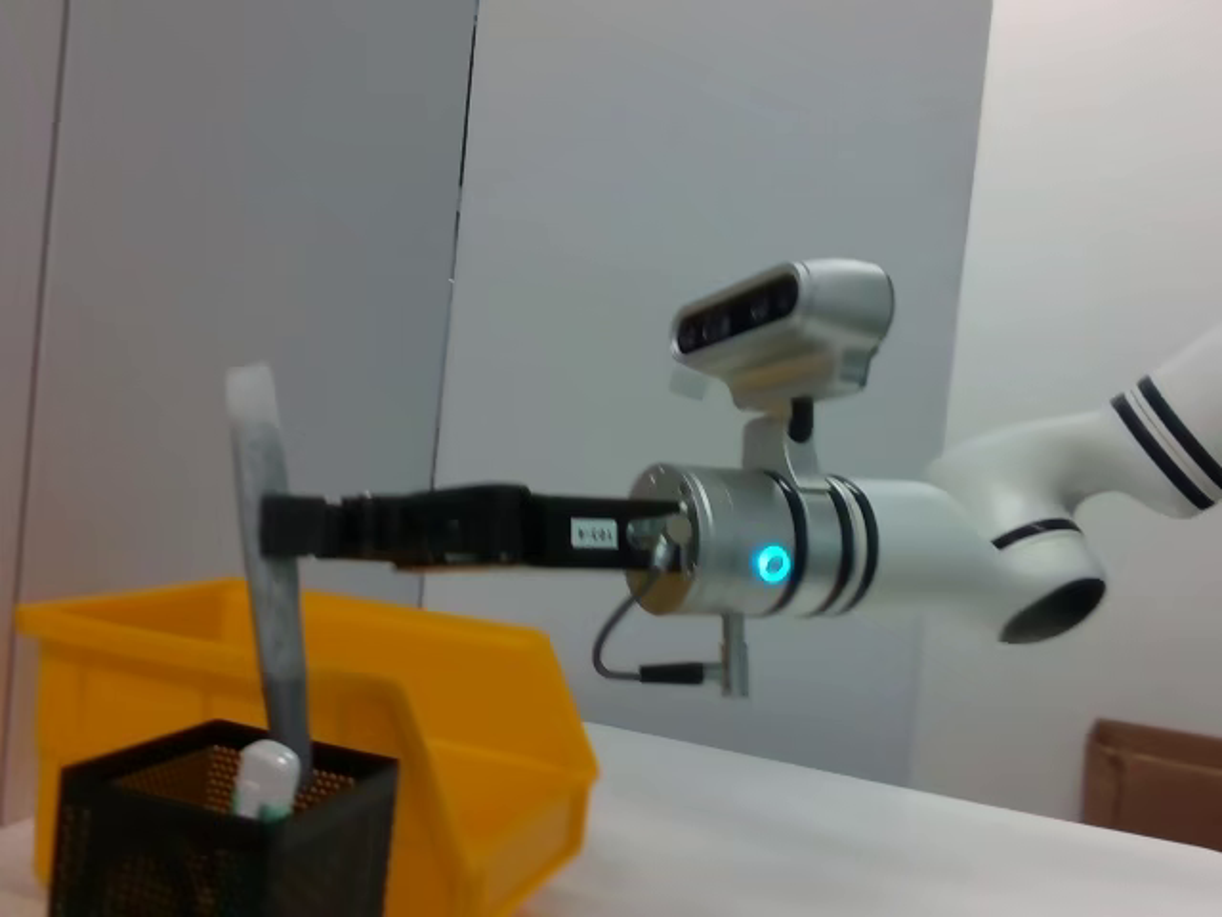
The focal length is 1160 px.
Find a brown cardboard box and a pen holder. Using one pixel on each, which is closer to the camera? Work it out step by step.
Brown cardboard box: at (1152, 782), depth: about 241.0 cm
Pen holder: at (149, 845), depth: about 31.7 cm
Comparison: 31.7 < 241.0
Answer: pen holder
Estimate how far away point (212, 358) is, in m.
0.670
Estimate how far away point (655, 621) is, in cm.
93.1
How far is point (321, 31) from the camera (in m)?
0.740
